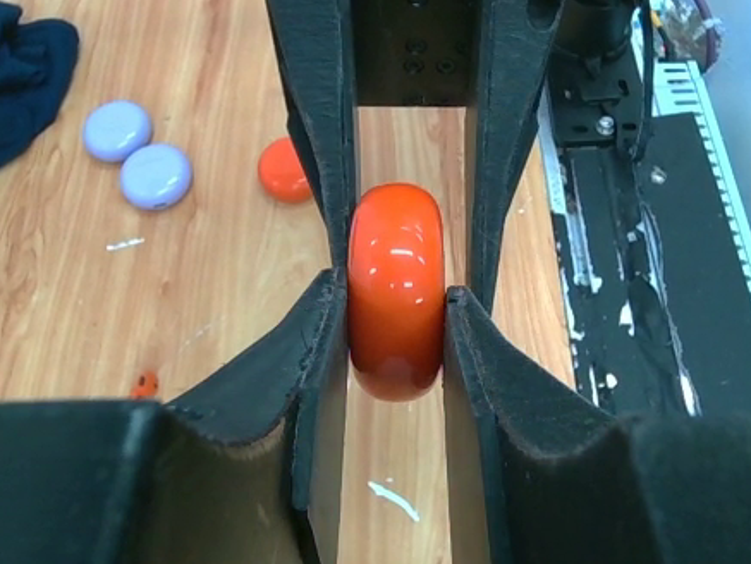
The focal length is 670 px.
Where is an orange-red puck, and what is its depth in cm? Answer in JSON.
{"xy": [282, 177], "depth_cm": 46.3}
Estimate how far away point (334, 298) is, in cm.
12.6
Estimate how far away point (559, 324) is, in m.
0.421
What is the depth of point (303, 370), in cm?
9.1
